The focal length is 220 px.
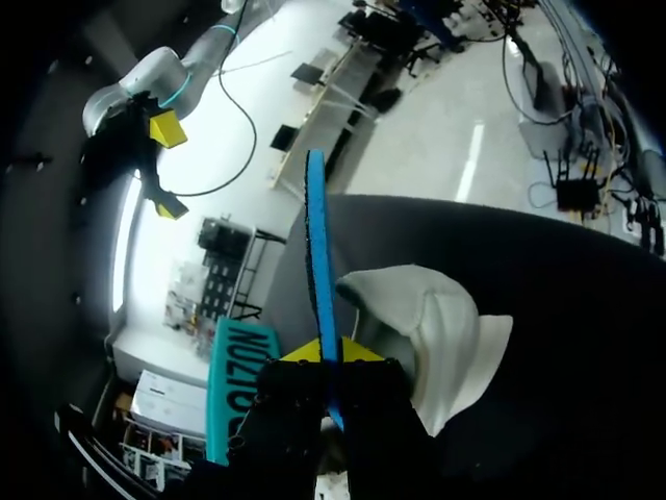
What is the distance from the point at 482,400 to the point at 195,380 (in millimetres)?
3610

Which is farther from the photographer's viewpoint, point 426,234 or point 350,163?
point 350,163

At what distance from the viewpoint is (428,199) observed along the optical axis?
24.5 cm

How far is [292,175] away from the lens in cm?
273.4

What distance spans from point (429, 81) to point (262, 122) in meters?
2.071

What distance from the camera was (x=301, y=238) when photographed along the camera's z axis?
2.036 feet

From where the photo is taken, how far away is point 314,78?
2187mm

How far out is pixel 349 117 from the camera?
9.030 ft

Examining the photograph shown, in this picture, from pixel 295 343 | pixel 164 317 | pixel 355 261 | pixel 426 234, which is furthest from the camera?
pixel 164 317

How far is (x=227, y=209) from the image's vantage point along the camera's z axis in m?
2.546

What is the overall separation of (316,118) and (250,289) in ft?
8.472

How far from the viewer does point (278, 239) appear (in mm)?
2824

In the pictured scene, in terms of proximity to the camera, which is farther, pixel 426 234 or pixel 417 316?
pixel 426 234

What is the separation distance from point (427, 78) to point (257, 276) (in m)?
3.248

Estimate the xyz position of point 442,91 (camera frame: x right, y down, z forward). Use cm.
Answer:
(94.2, -141.6, 132.8)

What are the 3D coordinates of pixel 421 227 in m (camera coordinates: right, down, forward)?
(0.102, -0.032, 0.239)

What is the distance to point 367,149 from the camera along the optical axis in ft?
7.280

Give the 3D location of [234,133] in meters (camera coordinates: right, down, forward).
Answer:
(-1.269, -1.561, 2.310)

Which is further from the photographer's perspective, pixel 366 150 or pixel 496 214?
pixel 366 150

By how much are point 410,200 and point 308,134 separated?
2.889 meters

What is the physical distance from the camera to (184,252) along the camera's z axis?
97.05 inches

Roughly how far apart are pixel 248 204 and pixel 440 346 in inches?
112.77

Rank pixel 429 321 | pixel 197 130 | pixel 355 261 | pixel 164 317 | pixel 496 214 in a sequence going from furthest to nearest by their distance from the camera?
pixel 164 317, pixel 197 130, pixel 355 261, pixel 496 214, pixel 429 321
